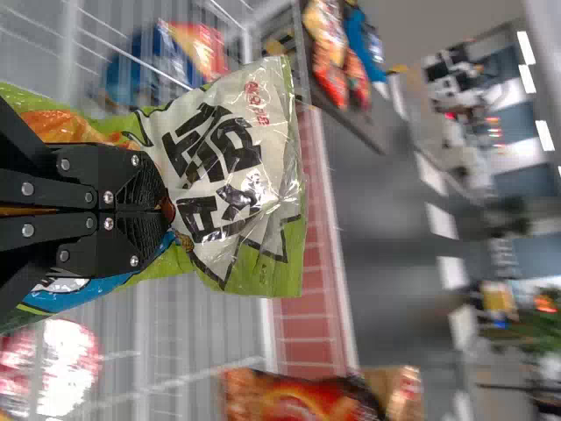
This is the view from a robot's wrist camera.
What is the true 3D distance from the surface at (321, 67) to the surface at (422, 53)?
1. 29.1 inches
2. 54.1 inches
2.
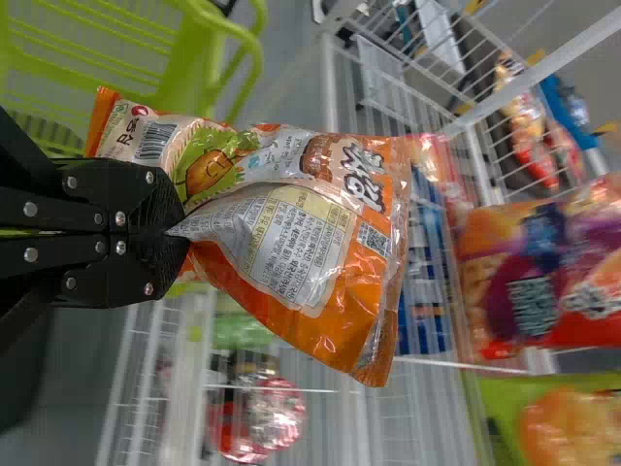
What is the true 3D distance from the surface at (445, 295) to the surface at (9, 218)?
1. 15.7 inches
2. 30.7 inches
1.
